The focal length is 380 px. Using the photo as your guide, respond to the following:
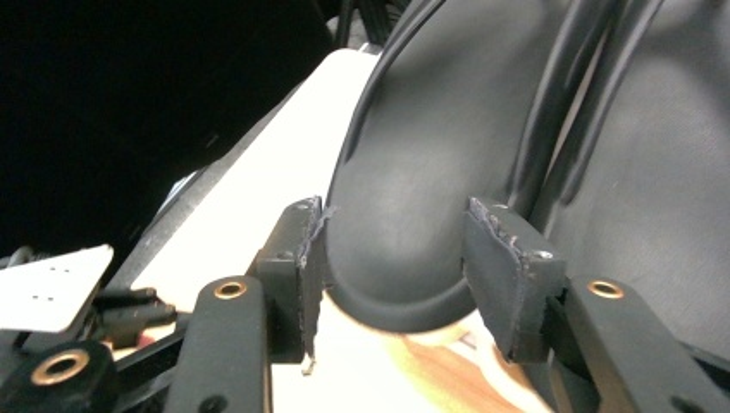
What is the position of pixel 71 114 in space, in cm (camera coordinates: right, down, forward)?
(-82.0, -25.7, 103.9)

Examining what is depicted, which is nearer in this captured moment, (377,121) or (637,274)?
(637,274)

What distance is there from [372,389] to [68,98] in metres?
1.17

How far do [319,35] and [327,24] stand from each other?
114 mm

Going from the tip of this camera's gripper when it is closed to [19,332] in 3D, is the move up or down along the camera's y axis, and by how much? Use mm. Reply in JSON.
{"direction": "down", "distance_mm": 64}

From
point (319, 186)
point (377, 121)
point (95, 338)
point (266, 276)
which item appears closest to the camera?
point (266, 276)

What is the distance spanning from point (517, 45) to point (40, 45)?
3.945 ft

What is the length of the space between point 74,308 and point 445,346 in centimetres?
26.5

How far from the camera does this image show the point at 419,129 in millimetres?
182

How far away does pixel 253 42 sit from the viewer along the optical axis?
124.0 centimetres

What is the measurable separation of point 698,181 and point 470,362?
0.684 ft

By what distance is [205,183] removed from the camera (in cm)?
140.3

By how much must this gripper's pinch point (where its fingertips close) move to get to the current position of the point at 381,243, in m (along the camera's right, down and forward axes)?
(-0.001, 0.010, 0.052)

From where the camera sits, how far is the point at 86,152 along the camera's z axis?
43.81 inches

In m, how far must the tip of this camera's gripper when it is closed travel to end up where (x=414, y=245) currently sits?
0.05

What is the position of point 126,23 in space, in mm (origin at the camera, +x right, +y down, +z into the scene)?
(-638, -492, 997)

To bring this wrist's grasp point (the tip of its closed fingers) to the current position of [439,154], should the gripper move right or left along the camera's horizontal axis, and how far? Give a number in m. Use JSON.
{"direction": "right", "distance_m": 0.026}

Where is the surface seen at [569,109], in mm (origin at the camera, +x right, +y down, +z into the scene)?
(83, -39, 152)

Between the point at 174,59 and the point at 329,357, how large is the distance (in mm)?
1104

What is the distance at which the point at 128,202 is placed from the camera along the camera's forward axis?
4.199ft

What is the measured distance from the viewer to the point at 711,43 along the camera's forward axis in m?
0.17

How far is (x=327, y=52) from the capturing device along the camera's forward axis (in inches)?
57.58

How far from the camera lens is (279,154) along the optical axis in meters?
0.48

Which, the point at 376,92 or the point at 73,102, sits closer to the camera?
the point at 376,92

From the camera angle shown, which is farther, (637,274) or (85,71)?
(85,71)

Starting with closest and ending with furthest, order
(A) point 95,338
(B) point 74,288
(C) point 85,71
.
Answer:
(B) point 74,288 → (A) point 95,338 → (C) point 85,71

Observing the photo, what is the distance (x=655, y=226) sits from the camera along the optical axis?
0.498 ft
